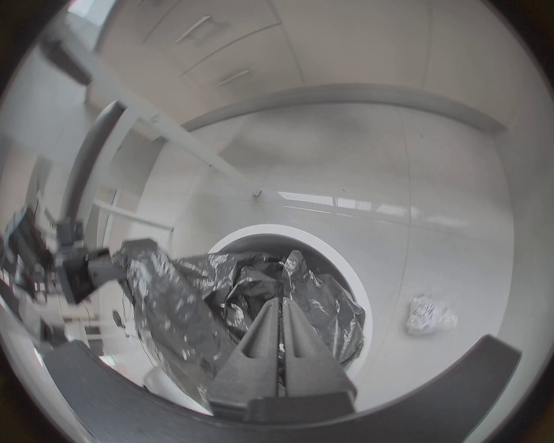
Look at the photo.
### depth check: the point at [384, 321] vs the point at [333, 171], which is farther
point at [333, 171]

### Is it the point at [207, 238] or the point at [400, 286] that's farther from the camera?
point at [207, 238]

### Along the viewing direction, how far away is the point at [382, 200] in cm? Digits only.
34.0

### How far is the point at [207, 238] from the point at [400, 286] in cm? Digits only.
62.6

### Find the depth of the point at [392, 188]. [cm] Digits only.
33.5

### i need the depth for the point at [264, 85]
[cm] Digits only.
41.8

